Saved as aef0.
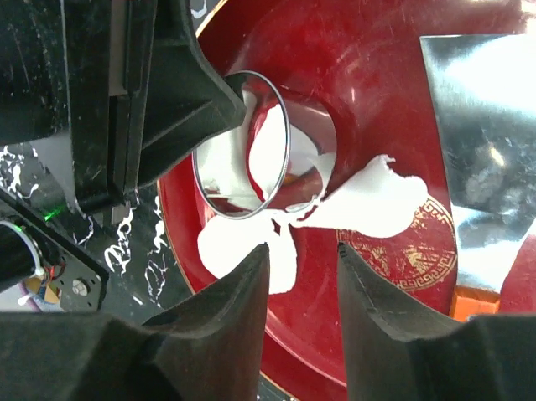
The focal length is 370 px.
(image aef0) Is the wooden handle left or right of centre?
Right
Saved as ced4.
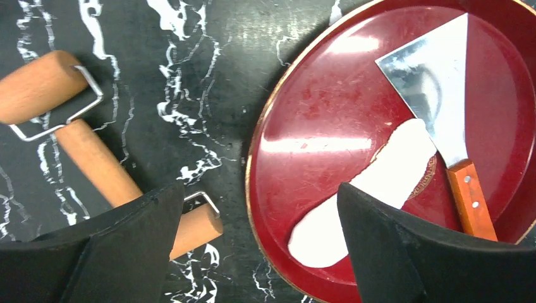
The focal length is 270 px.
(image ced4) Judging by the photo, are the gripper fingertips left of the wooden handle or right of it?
Left
